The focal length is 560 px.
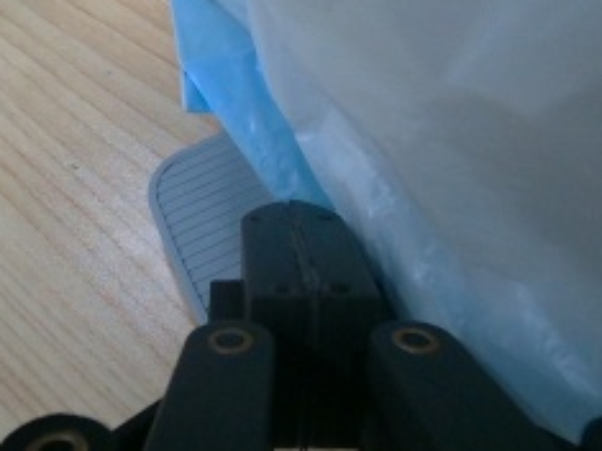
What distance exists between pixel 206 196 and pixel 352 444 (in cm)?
6.8

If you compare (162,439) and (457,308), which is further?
(457,308)

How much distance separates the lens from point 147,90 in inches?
6.43

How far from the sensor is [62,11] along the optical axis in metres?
0.184

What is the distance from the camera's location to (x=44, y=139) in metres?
0.151

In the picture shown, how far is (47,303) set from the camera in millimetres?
123

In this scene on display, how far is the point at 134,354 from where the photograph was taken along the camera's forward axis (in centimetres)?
11.8

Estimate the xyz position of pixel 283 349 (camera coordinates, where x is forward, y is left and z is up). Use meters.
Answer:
(0.077, 0.003, -0.017)

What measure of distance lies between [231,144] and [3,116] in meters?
0.074

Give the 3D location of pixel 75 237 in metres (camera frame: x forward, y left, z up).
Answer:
(0.134, 0.056, -0.003)

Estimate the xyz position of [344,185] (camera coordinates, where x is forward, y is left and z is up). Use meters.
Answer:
(0.091, -0.007, 0.006)

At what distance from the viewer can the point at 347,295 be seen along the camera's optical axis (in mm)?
78

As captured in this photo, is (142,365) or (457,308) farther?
(142,365)

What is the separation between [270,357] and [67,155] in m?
0.107

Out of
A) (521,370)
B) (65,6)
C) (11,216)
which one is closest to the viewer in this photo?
(521,370)

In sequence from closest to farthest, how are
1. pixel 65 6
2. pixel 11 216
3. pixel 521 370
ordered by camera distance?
pixel 521 370
pixel 11 216
pixel 65 6

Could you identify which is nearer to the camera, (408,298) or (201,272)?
(408,298)

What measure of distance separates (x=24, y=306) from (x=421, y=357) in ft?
0.309

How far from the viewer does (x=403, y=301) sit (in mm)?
90

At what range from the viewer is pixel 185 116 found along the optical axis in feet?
0.518

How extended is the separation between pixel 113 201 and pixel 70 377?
47 millimetres

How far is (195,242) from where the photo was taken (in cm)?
12.2
